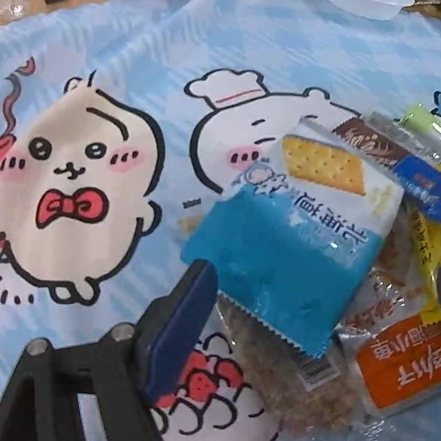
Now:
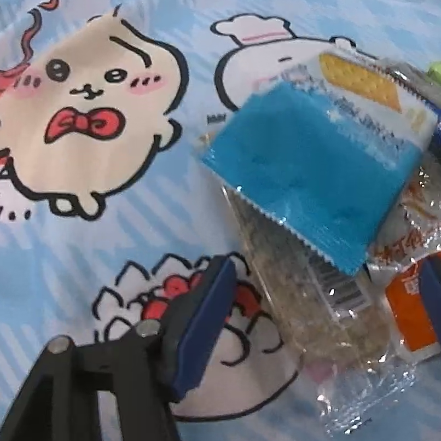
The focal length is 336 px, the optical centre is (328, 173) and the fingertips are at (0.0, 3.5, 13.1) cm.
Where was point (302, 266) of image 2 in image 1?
[277, 347]
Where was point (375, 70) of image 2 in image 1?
[341, 143]
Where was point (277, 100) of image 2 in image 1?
[241, 205]
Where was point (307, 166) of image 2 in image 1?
[272, 265]
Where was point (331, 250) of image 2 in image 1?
[300, 337]
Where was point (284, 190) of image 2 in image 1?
[254, 285]
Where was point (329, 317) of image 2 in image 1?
[302, 387]
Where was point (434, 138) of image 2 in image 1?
[401, 208]
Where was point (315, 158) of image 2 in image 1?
[280, 259]
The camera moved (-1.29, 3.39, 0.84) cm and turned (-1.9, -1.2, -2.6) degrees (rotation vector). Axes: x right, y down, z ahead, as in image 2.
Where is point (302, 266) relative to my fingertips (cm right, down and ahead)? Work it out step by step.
Match in image 1: (277, 347)
Lens distortion: too large to triangulate
Depth ≈ 12.8 cm
Right of the camera ≈ -1.0 cm
Down from the camera ≈ 3.7 cm
Offset = (right, down, depth) - fingertips = (-1.0, 3.7, 12.8) - (0.0, 3.5, 13.1) = (-1.0, 0.2, -0.3) cm
Between the fingers? yes
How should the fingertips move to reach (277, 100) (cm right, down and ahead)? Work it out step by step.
Match in image 1: (241, 205)
Lens distortion: small
With the camera's turn undone = (241, 205) rotated by (1.9, 1.2, 2.6) degrees = (248, 190)
Disparity in y = 190 - 100 = 90 px
Pixels from centre = 190 - 173 = 17 px
Depth = (focal length * move down - pixels from centre * move ahead) / disparity = (336 * 3.39 - 17 * 0.84) / 90 = (1139.04 - 14.28) / 90 = 1124.76 / 90 = 12.5 cm
Right of the camera = (x - centre x) * depth / focal length = (277 - 328) * 12.5 / 336 = -1.9 cm
Down from the camera = (y - centre y) * depth / focal length = (100 - 173) * 12.5 / 336 = -2.7 cm
Offset = (right, down, depth) - fingertips = (-1.9, -2.7, 12.5) - (0.0, 3.5, 13.1) = (-1.9, -6.2, -0.6) cm
Between the fingers? no
